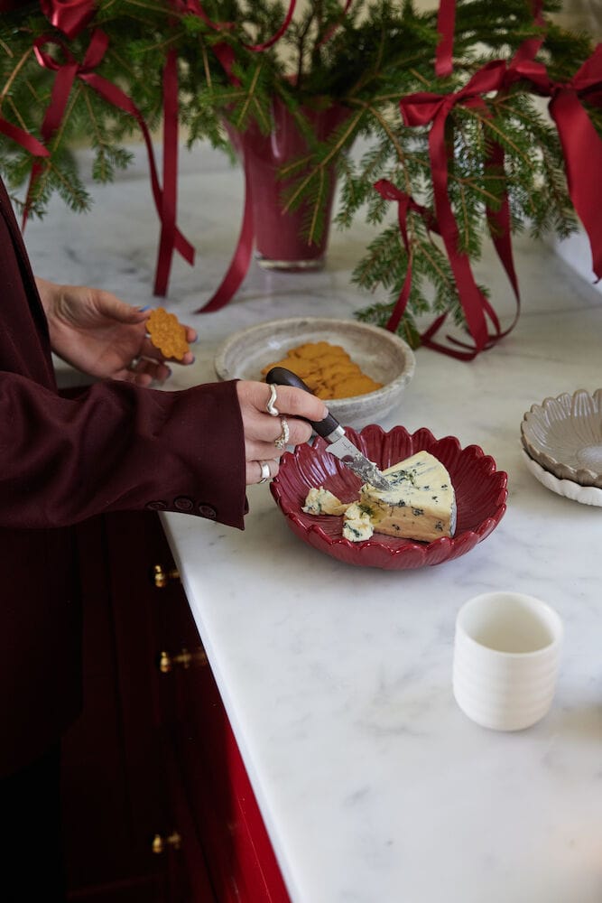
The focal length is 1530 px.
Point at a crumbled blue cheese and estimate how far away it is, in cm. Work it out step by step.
Pixel: (397, 504)
Opposite edges: (307, 513), (453, 495)
Size in the image = √((453 - 307)² + (513 - 495)²) = 147 px
Actual size ≈ 12.9 cm
Depth = focal length × actual size / size in the image = 1530 × 12.9 / 147 = 134.3 cm
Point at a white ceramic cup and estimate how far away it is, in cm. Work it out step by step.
Pixel: (505, 659)
Opposite edges: (502, 730), (511, 592)
Size in the image = √((511 - 502)² + (730 - 592)²) = 138 px
Actual size ≈ 10.3 cm
Depth = focal length × actual size / size in the image = 1530 × 10.3 / 138 = 114.2 cm
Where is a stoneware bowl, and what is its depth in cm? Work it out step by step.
Pixel: (387, 452)
Opposite edges: (272, 494), (504, 499)
Size in the image = √((504 - 272)² + (499 - 494)²) = 232 px
Actual size ≈ 21.1 cm
Depth = focal length × actual size / size in the image = 1530 × 21.1 / 232 = 139.2 cm
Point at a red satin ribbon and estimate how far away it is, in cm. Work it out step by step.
Pixel: (443, 207)
Opposite edges: (446, 96), (473, 356)
Size in the image = √((473 - 446)² + (356 - 96)²) = 261 px
Actual size ≈ 26.8 cm
Depth = focal length × actual size / size in the image = 1530 × 26.8 / 261 = 157.1 cm
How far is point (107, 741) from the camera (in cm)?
180.0
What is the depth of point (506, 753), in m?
1.150
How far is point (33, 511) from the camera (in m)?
1.250
